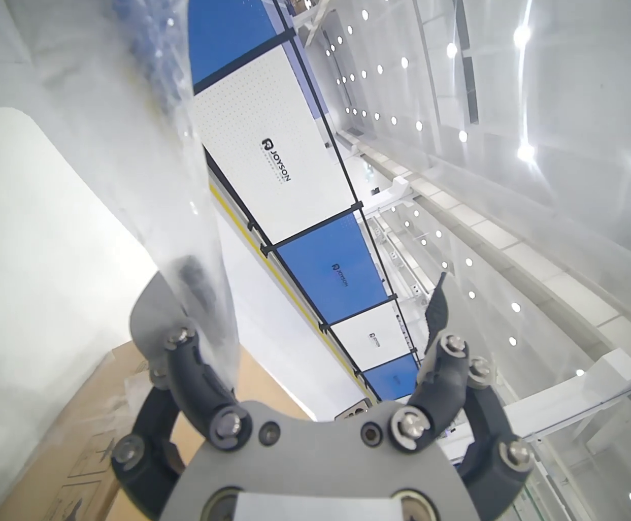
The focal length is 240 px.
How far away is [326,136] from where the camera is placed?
209.3 centimetres

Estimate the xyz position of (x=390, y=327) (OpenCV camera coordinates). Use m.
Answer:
(1.090, 0.976, 3.490)

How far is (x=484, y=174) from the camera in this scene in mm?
8539

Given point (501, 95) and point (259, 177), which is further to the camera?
point (501, 95)

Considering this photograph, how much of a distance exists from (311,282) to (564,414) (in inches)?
265.43

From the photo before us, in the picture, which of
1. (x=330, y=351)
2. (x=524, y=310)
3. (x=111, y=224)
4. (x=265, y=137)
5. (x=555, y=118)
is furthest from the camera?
(x=524, y=310)

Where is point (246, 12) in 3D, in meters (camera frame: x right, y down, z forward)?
(-0.474, -1.675, 1.556)

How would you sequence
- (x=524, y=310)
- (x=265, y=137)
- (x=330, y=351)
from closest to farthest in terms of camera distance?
(x=265, y=137) < (x=330, y=351) < (x=524, y=310)

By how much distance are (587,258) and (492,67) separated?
6.202 metres

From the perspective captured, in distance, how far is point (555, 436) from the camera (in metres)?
6.048

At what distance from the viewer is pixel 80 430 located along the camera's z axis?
0.198 m

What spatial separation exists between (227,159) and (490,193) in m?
9.734

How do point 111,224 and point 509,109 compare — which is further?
point 509,109

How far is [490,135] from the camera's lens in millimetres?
7709

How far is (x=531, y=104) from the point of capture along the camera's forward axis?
6091 mm

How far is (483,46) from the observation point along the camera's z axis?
258.79 inches

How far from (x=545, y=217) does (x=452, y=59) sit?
610.8 cm

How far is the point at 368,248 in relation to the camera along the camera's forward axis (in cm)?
276.6

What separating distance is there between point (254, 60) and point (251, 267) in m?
1.599

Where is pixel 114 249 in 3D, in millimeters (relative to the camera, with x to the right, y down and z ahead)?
(-325, -18, 387)

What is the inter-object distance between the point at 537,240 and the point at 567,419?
5.189 m

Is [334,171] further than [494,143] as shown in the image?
No

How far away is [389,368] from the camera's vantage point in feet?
13.307
